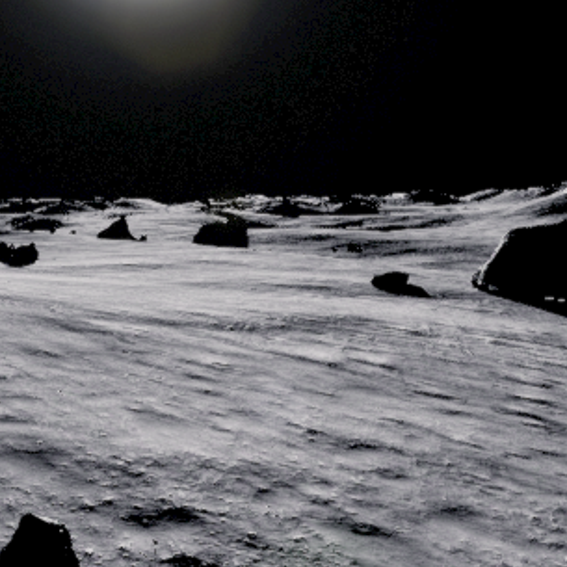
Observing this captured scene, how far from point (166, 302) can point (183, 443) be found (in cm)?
1694

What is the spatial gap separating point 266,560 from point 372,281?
130 ft

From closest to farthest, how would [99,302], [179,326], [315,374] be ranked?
[315,374] < [179,326] < [99,302]

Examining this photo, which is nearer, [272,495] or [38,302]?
[272,495]

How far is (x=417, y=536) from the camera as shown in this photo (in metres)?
7.68

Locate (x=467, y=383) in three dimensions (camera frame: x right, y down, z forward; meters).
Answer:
(4.93, 2.77, 16.37)

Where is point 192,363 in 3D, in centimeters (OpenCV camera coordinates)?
(-218, 194, 1392)

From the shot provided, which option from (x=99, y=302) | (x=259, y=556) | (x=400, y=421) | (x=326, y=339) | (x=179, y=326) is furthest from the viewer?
(x=99, y=302)

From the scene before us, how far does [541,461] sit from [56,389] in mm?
8990

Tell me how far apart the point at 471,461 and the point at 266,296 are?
900 inches

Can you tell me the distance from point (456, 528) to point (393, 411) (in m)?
4.74

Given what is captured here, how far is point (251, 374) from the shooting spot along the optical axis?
13827mm

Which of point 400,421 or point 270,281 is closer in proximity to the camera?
point 400,421

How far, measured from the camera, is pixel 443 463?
10260mm

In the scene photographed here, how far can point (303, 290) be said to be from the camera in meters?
38.6

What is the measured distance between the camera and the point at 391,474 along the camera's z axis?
370 inches

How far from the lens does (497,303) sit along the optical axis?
40.6 meters

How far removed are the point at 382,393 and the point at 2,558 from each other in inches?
397

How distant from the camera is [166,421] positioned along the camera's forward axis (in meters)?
9.97

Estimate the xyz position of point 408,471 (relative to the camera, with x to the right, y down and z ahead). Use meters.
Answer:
(1.98, 3.06, 9.66)

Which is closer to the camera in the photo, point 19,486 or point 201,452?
point 19,486

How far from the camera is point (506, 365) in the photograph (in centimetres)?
1992

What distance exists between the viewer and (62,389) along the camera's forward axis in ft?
34.5
